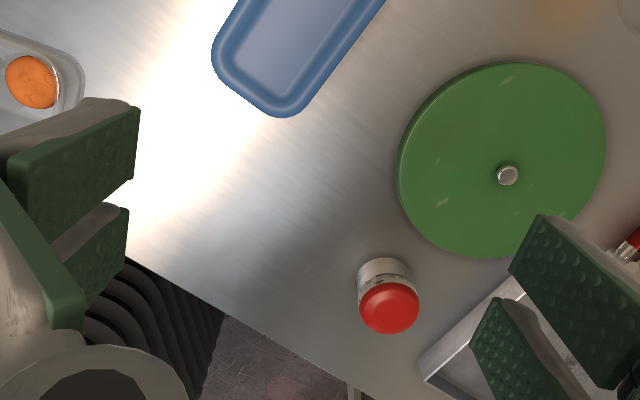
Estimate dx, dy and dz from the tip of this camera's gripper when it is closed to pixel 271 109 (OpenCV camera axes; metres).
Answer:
(-0.045, -0.094, 0.266)

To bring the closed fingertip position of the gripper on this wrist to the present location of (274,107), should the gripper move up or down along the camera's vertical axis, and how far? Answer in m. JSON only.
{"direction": "up", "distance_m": 0.096}

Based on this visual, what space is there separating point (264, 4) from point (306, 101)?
0.285ft

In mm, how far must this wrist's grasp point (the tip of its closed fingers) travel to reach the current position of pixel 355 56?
301

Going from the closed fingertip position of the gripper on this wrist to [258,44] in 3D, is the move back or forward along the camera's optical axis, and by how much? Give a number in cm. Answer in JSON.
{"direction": "forward", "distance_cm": 24.7}

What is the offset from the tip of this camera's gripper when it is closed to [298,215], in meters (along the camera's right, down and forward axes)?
(-0.024, 0.004, 0.328)

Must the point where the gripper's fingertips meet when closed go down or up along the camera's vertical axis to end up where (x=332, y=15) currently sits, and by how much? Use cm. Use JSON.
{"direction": "up", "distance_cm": 16.7}

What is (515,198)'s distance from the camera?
0.43m

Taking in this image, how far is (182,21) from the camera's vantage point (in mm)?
379

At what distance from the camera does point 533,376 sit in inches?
4.32

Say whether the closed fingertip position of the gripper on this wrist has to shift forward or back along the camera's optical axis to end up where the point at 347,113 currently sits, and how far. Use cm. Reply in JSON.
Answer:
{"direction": "forward", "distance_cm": 28.4}

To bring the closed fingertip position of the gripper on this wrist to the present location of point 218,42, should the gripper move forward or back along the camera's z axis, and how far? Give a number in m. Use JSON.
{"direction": "forward", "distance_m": 0.242}

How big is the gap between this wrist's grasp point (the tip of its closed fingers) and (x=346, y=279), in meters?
0.37

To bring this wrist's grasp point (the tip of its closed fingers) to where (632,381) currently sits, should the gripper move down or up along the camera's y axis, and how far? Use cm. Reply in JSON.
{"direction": "down", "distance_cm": 2.5}

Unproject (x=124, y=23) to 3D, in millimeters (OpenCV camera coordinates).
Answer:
(-171, -154, 380)

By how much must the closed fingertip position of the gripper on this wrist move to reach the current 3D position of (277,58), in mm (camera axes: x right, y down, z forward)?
(-39, -136, 251)

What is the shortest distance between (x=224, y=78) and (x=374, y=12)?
0.460ft

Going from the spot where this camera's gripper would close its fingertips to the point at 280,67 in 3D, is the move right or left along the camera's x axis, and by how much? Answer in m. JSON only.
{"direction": "left", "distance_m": 0.036}

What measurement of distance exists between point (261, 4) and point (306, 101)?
0.288ft

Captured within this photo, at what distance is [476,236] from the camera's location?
44.9 cm
